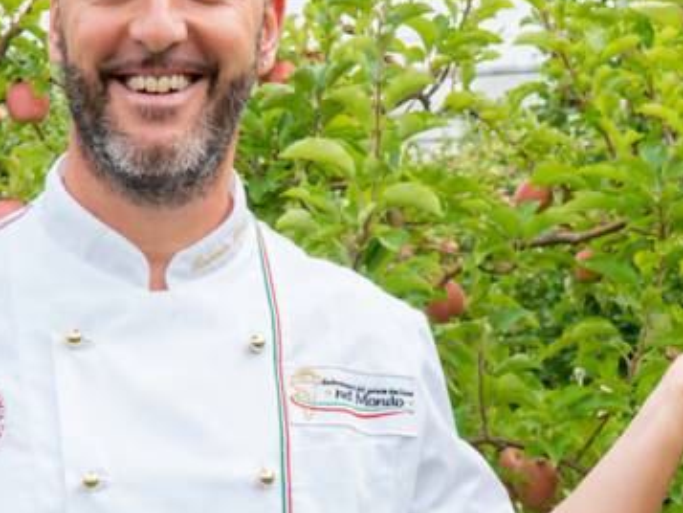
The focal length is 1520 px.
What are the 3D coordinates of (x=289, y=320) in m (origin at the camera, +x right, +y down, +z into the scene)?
(-0.05, 0.06, 1.47)

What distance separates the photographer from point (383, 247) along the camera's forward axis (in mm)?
2289

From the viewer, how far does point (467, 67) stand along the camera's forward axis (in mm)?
2699

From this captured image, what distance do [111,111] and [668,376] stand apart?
54 cm

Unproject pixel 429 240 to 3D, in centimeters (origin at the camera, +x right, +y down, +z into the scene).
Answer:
(16, -3, 274)

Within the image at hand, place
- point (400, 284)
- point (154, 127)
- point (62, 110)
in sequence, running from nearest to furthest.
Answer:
1. point (154, 127)
2. point (400, 284)
3. point (62, 110)

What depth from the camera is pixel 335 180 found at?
270cm

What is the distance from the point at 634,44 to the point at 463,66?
1.32ft

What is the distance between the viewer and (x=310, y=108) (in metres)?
2.46

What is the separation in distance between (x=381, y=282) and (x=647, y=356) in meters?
0.42

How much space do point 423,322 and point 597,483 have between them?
12.5 inches

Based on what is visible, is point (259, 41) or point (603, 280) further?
point (603, 280)

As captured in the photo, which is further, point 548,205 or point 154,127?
point 548,205

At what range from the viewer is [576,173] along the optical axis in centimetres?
226

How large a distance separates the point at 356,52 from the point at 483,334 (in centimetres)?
47

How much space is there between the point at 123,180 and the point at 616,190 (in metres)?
1.09

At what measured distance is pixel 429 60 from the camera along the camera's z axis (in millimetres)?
2883

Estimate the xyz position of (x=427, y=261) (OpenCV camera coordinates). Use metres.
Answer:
(0.13, 0.01, 2.33)

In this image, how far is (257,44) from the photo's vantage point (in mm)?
1455

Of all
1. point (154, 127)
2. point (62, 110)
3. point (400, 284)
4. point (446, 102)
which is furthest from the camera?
point (62, 110)

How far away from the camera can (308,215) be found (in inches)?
86.6

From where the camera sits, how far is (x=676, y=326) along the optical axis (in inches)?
89.3

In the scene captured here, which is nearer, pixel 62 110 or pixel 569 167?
pixel 569 167
